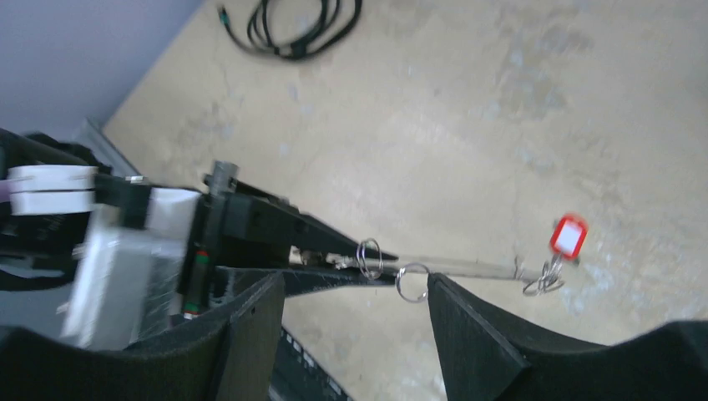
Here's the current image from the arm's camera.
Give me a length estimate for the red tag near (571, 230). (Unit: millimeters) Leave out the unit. 49
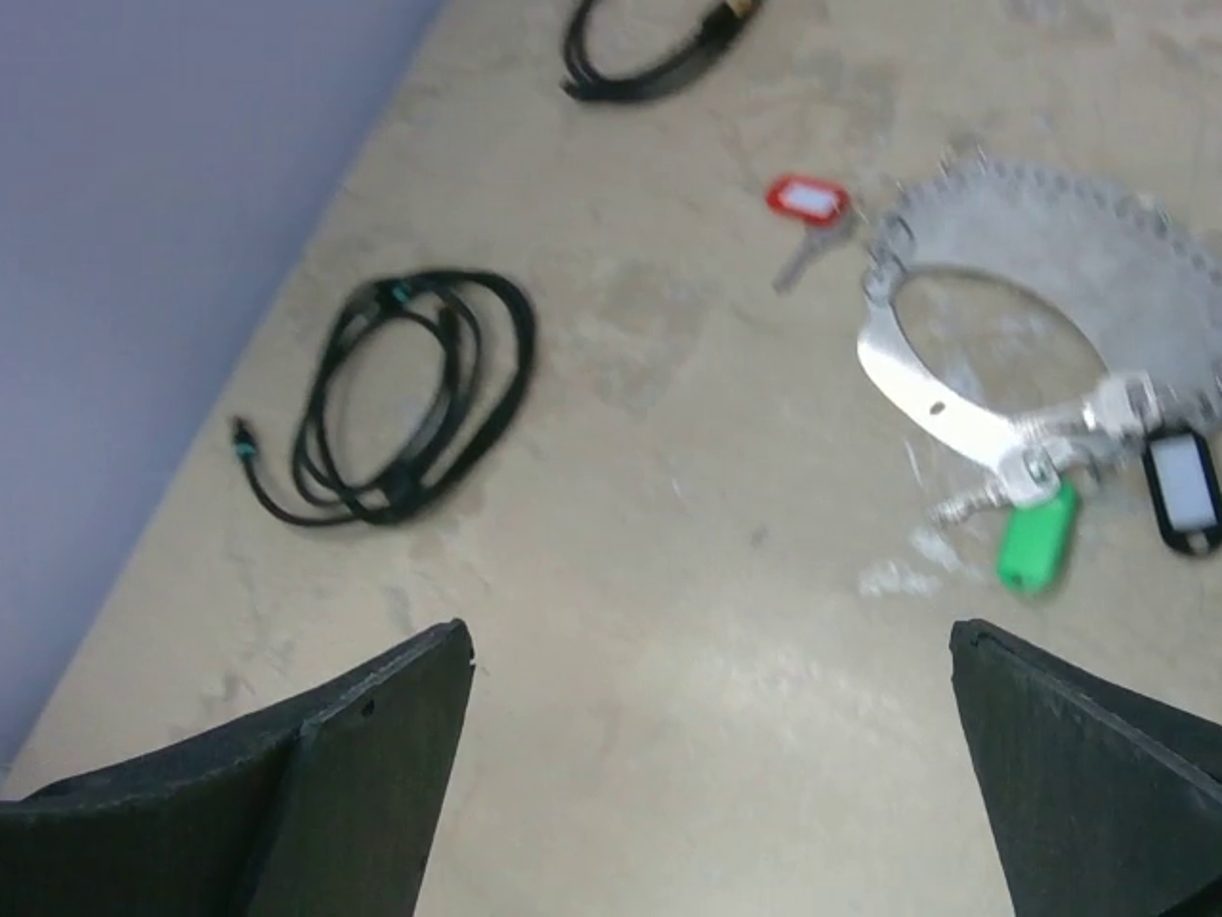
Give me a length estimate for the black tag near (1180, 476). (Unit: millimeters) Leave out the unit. 45
